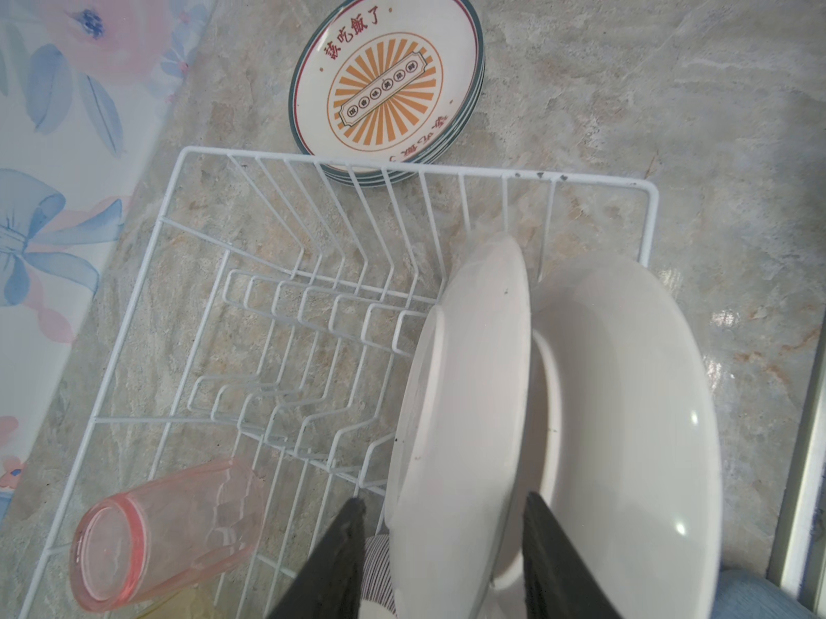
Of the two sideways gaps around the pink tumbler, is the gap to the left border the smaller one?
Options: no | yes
yes
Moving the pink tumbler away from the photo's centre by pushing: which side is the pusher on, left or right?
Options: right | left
right
